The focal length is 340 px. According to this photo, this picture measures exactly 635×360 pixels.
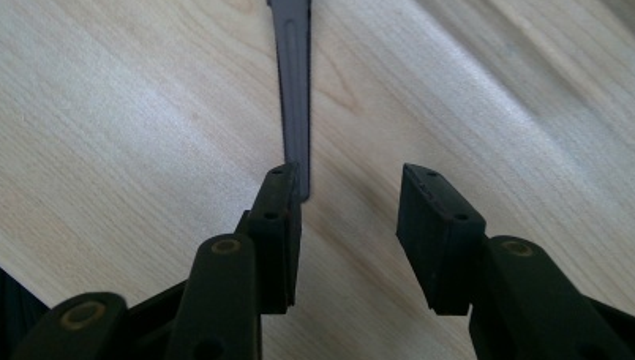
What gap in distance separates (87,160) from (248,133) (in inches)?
2.36

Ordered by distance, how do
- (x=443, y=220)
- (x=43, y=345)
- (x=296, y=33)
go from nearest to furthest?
(x=43, y=345), (x=443, y=220), (x=296, y=33)

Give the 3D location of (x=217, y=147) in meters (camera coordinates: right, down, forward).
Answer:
(-0.035, -0.011, 0.121)

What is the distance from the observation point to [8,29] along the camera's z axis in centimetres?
12.1

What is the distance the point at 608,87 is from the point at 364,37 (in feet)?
0.272

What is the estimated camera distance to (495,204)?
11.8 cm

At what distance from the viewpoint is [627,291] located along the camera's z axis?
0.389 ft

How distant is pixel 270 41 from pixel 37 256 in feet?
0.388

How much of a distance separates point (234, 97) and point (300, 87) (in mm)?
24

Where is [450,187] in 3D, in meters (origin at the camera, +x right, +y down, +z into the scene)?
(0.033, 0.002, 0.084)

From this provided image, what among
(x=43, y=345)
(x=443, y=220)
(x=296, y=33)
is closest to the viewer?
(x=43, y=345)

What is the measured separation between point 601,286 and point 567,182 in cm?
4.0

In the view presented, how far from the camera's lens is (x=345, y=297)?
12.5cm

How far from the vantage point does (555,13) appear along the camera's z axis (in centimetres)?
11.0

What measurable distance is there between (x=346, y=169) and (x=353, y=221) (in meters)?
0.019

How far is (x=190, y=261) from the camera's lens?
12.7 centimetres

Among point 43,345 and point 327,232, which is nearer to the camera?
point 43,345

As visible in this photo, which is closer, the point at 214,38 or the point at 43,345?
the point at 43,345

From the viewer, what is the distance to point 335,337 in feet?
0.417

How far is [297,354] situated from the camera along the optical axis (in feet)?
0.423

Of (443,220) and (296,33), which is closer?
(443,220)

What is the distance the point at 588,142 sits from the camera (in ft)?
0.373

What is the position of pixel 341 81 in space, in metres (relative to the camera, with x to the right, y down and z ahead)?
(0.008, -0.034, 0.116)
